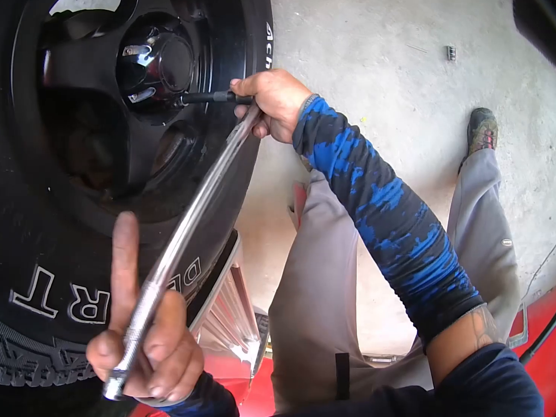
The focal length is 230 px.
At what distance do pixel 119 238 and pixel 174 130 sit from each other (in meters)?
0.333

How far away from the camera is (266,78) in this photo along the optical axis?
222 millimetres

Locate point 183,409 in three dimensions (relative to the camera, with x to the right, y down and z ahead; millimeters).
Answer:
(-99, 222, 167)

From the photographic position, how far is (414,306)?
0.220 m

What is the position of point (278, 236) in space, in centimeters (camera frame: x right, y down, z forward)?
(0.0, 13.3, 109.0)

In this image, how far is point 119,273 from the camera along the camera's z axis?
136 mm

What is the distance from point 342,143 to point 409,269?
0.154 meters

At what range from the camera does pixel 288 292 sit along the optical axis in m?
0.445

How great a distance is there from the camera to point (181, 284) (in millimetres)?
264

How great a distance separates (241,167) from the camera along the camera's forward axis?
441mm

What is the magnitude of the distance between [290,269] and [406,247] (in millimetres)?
325

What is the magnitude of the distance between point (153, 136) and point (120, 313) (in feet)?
0.743

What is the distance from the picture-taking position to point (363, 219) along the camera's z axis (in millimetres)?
245

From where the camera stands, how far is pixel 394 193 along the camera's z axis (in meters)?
0.218

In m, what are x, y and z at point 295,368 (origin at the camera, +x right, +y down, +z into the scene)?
(0.042, 0.308, 0.372)

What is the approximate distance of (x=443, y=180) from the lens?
2.145 feet
